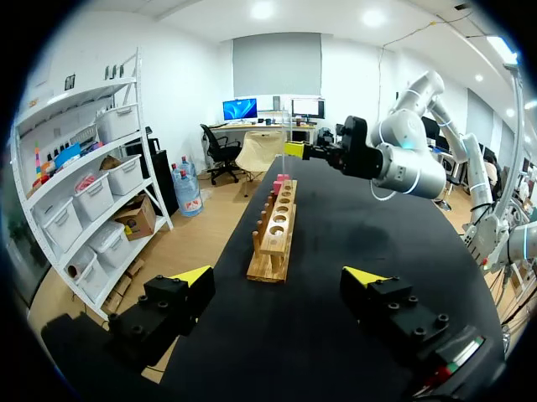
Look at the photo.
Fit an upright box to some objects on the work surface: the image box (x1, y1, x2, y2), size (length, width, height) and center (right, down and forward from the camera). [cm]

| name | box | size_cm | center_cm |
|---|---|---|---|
| wooden test tube rack | [247, 180, 297, 282] | [22.0, 6.9, 8.5] | [1.8, 5.0, 35.4] |

